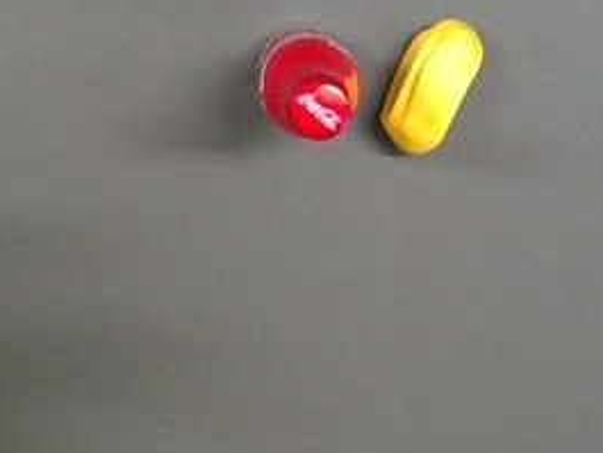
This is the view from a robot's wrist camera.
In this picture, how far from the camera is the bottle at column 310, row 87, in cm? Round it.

The camera is 38 centimetres from the bottle at column 310, row 87.

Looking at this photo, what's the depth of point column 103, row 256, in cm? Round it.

Close to 58 centimetres.

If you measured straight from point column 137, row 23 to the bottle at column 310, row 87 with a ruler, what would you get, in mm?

Roughly 203 millimetres.

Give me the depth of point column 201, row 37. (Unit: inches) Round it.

Looks like 21 inches.

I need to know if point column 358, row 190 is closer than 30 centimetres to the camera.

nope

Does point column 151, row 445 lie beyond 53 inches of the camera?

nope

